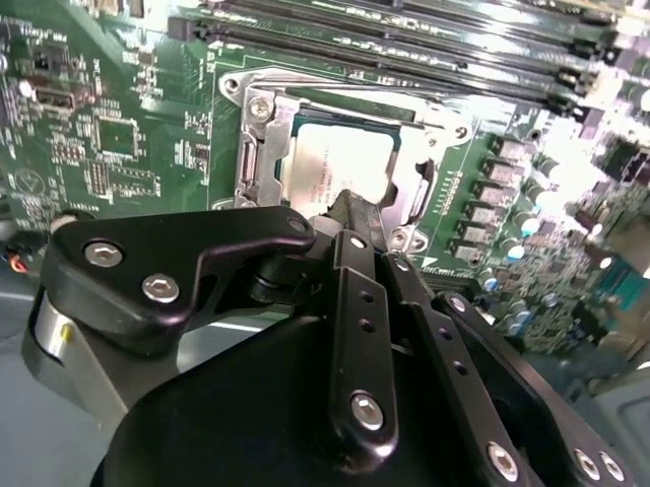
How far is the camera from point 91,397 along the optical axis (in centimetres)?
6.8

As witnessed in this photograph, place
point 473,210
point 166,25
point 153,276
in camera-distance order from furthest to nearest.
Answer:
1. point 473,210
2. point 166,25
3. point 153,276

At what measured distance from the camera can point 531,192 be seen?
7.03 inches

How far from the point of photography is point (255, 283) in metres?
0.109

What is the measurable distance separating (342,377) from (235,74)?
0.127 metres

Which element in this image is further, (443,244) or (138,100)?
(443,244)

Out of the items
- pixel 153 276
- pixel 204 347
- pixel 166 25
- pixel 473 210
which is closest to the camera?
pixel 153 276

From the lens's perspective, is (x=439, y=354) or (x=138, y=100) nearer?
(x=439, y=354)

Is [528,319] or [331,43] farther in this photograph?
[528,319]

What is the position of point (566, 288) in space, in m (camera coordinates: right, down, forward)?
(0.129, 0.025, 0.212)

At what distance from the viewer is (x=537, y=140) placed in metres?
0.169

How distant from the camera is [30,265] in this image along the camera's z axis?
197 mm

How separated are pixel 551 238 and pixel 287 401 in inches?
6.93

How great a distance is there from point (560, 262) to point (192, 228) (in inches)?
7.38

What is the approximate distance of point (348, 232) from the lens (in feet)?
0.410

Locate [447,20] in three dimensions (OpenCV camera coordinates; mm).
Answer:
(44, -79, 142)

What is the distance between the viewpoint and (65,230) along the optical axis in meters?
0.072

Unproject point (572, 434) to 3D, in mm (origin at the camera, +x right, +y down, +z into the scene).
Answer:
(52, 40, 83)

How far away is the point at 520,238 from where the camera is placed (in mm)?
194

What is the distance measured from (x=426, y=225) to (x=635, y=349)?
0.399 feet

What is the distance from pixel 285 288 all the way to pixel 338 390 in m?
0.051

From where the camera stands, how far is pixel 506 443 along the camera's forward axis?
0.224ft

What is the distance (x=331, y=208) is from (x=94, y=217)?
113mm
